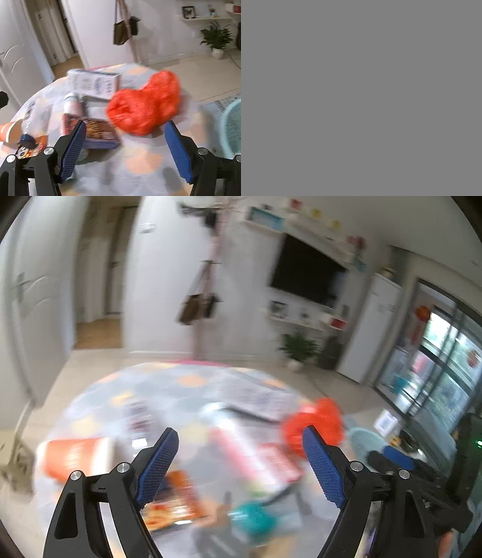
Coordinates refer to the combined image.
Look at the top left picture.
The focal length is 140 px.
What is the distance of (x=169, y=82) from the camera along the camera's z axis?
24.3 cm

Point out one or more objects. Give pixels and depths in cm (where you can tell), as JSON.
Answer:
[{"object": "round table", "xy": [127, 192], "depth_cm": 16.9}, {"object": "flat snack box", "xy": [90, 131], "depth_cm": 21.9}, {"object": "white box", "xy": [93, 82], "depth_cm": 30.5}, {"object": "pink-and-white bottle", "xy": [74, 104], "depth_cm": 29.6}, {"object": "orange paper cup", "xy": [8, 131]}, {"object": "crumpled red plastic bag", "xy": [145, 104], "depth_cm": 22.1}]

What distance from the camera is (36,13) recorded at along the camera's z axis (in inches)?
91.49

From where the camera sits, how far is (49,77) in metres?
2.306

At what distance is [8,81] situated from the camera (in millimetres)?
1200

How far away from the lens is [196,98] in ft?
4.006

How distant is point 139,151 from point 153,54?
1.803 m

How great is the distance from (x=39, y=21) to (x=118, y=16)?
7.537ft

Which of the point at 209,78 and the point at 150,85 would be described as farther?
the point at 209,78

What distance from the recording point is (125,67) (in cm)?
42.8

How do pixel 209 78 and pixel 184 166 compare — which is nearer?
pixel 184 166

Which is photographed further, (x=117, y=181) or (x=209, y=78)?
(x=209, y=78)

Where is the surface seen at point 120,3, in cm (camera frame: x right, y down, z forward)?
(-1.4, -96.8, 122.2)

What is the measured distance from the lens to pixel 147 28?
1.606 metres

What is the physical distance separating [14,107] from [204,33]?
260.9 centimetres

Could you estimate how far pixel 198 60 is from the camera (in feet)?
5.556

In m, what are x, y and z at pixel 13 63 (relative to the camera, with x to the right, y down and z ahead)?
(-1.307, -0.387, 1.304)

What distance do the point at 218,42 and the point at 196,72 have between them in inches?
21.38
